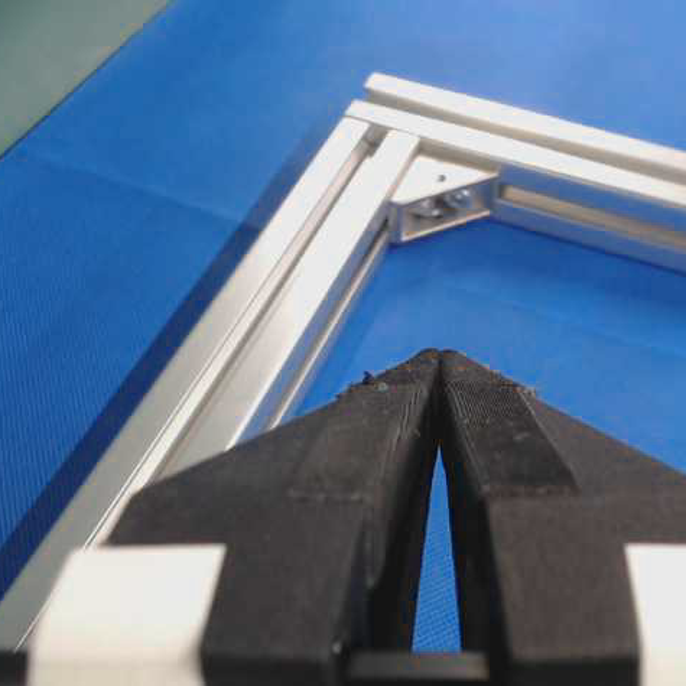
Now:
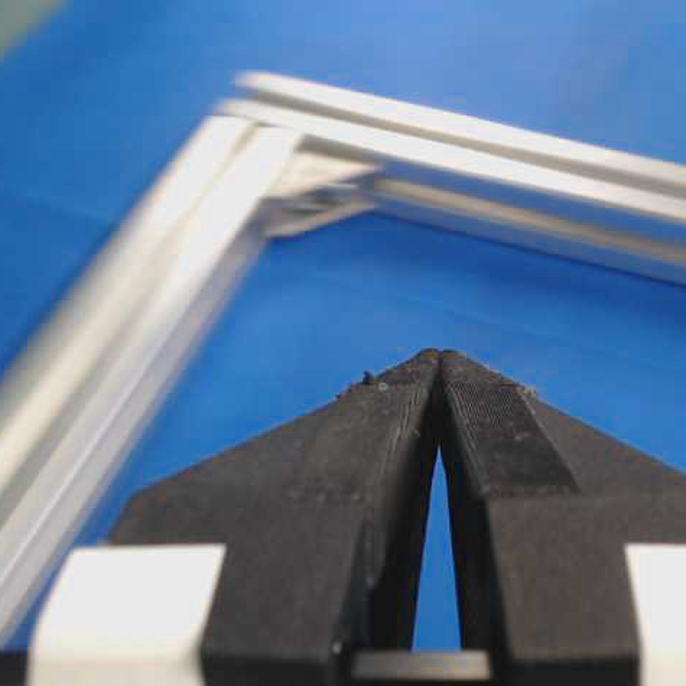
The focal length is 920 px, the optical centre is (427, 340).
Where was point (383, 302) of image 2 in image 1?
[500, 308]
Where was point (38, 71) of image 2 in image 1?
[163, 70]
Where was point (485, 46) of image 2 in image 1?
[599, 51]
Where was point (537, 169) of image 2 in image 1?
[658, 180]
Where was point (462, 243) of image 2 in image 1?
[578, 251]
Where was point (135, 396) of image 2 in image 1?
[266, 394]
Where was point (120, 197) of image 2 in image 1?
[244, 196]
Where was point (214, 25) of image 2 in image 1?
[330, 26]
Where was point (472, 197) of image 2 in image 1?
[590, 205]
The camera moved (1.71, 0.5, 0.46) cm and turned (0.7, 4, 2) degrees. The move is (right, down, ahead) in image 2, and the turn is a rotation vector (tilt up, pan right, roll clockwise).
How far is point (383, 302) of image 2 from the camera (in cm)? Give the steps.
Match in image 1: (500, 308)
Lens distortion: small
Without the rotation = (500, 308) rotated by (-0.7, -4, -2) degrees = (435, 318)
Shift in x = 435 - 383 = 52 px
Pixels from centre = 435 - 427 = 8 px
Depth = (focal length × move right - pixels from centre × move ahead) / shift = (920 × 1.71 - 8 × 0.46) / 52 = (1573.2 - 3.68) / 52 = 1569.52 / 52 = 30.2 cm
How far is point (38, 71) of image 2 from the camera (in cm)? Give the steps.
Match in image 1: (163, 70)
Lens distortion: small
Without the rotation = (163, 70) rotated by (-0.7, -4, -2) degrees = (84, 87)
Shift in x = 84 - 38 = 46 px
Pixels from centre = 84 - 427 = -343 px
Depth = (focal length × move right - pixels from centre × move ahead) / shift = (920 × 1.71 - (-343) × 0.46) / 46 = (1573.2 - (-157.78)) / 46 = 1730.98 / 46 = 37.6 cm
